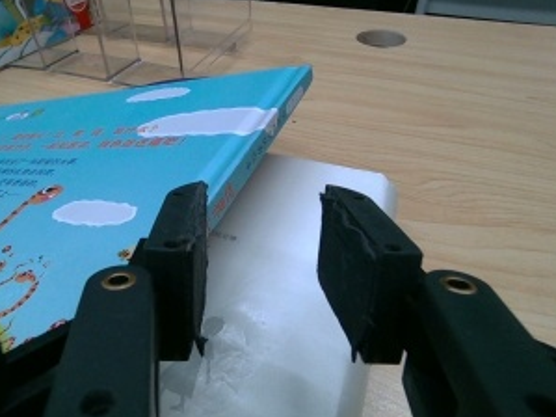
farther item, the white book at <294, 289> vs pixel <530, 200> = pixel <530, 200>
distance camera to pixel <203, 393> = 12.0 cm
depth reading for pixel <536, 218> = 23.6 cm
